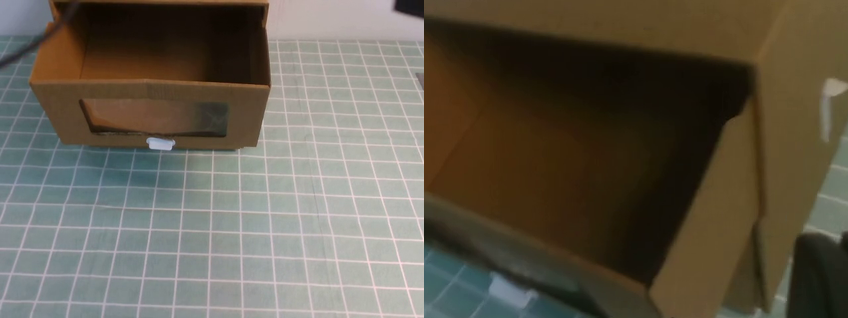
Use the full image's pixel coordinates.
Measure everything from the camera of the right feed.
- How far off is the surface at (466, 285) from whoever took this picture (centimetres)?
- 54.1 centimetres.
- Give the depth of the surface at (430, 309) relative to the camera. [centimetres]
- 53.1 centimetres.
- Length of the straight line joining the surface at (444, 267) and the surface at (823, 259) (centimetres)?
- 51.0 centimetres.
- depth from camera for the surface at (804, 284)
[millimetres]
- 107 millimetres.
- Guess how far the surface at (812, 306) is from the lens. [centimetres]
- 9.9 centimetres.
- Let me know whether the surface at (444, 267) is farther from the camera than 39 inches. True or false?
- False.
